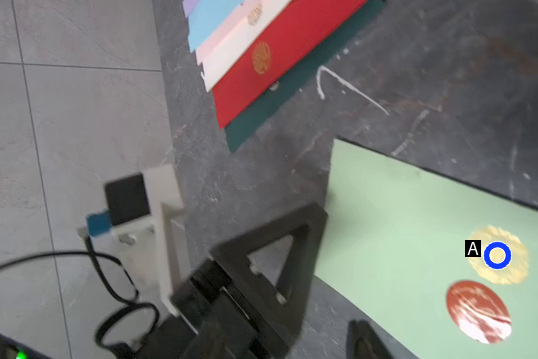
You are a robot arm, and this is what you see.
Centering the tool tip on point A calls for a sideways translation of 4.0 inches to the right.
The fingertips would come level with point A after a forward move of 2.0 inches.
